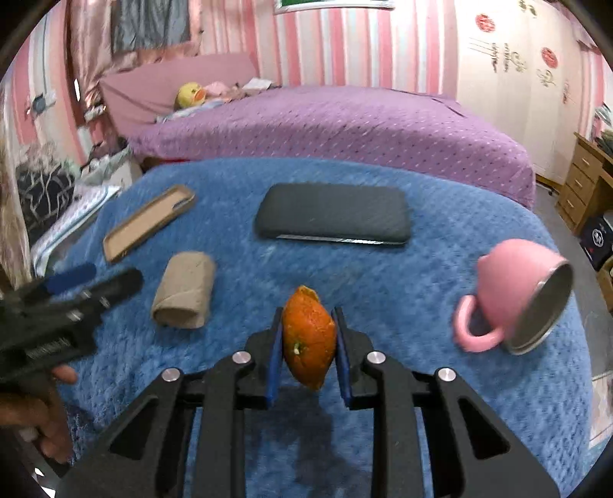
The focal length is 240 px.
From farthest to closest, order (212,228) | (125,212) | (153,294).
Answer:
(125,212), (212,228), (153,294)

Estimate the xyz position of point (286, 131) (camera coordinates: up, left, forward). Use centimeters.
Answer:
(45.0, 7.6, 80.0)

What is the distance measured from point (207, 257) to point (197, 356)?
0.257ft

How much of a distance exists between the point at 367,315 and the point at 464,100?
2232 mm

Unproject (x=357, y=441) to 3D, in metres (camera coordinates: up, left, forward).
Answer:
(-0.108, -0.028, 0.100)

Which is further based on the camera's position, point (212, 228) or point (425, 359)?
point (212, 228)

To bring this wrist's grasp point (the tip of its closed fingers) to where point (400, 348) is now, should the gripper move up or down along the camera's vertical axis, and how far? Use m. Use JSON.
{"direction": "down", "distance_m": 0.028}

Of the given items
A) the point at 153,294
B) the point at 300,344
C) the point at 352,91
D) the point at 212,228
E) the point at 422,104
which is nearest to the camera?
the point at 300,344

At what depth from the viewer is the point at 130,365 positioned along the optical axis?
0.134 m

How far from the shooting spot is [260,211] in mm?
240

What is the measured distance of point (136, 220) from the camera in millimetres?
271

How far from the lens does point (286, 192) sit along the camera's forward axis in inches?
10.04

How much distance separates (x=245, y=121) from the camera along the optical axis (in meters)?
0.850

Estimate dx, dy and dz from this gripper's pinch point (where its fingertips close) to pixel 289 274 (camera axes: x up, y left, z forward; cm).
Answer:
(1.8, 1.6, 6.6)

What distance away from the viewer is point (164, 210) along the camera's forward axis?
0.277 m

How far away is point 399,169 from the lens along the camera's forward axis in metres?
0.287

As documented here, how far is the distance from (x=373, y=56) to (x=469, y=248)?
2.689 m

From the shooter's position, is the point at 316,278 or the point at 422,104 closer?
the point at 316,278

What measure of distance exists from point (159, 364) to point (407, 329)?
0.608 ft

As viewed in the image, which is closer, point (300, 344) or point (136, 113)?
point (300, 344)

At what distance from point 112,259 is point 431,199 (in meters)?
0.384

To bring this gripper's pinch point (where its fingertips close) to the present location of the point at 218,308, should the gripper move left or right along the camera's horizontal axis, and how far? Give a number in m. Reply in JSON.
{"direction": "left", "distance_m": 0.071}

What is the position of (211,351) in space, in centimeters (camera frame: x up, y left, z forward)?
(-7.1, 6.8, 14.8)

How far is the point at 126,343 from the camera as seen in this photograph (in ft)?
0.487

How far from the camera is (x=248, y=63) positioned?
2.104 metres

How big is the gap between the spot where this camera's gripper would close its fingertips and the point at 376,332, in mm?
55

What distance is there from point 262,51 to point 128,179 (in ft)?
7.421
